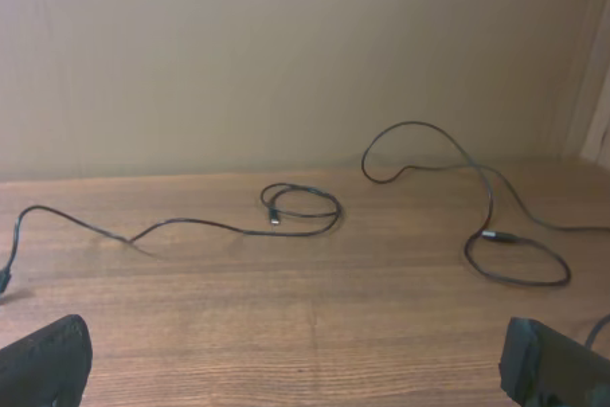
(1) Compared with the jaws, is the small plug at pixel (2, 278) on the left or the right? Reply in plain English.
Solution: In the photo, the small plug at pixel (2, 278) is found to the left of the gripper.
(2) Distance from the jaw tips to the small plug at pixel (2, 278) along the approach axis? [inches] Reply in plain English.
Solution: Along where the gripper points, the separation between its tips and the small plug at pixel (2, 278) is 9.3 in.
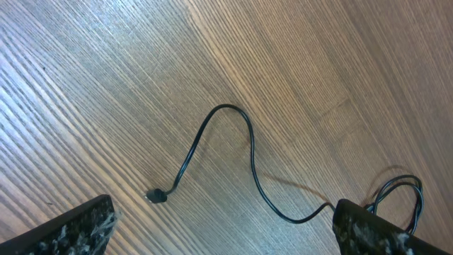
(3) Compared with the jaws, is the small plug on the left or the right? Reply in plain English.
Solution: In the photo, the small plug is found to the left of the gripper.
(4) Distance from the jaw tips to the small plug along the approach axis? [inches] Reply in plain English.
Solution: Along where the gripper points, the separation between its tips and the small plug is 4.0 in.
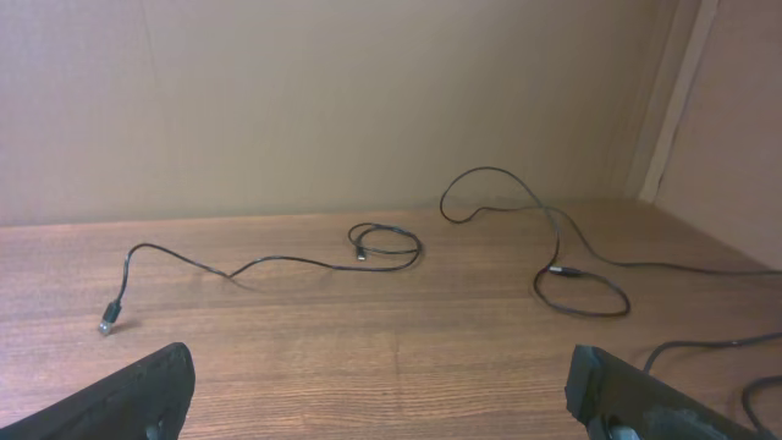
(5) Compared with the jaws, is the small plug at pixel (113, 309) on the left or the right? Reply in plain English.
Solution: In the photo, the small plug at pixel (113, 309) is found to the left of the gripper.
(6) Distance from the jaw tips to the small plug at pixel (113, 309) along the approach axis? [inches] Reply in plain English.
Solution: Along where the gripper points, the separation between its tips and the small plug at pixel (113, 309) is 9.3 in.
